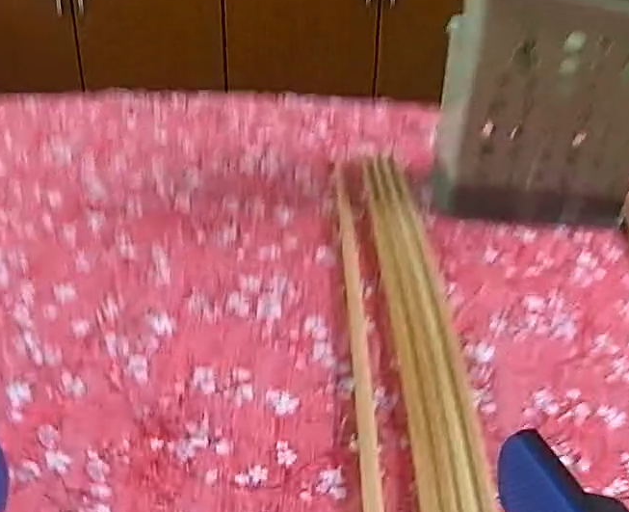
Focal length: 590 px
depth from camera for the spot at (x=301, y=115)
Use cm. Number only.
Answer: 44.0
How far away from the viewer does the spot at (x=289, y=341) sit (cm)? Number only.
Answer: 25.9
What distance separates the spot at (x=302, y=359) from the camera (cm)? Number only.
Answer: 25.2
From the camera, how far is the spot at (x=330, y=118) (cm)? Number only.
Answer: 43.8
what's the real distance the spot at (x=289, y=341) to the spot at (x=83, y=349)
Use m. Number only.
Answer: 0.092
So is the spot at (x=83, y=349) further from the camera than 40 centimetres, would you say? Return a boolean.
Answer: False
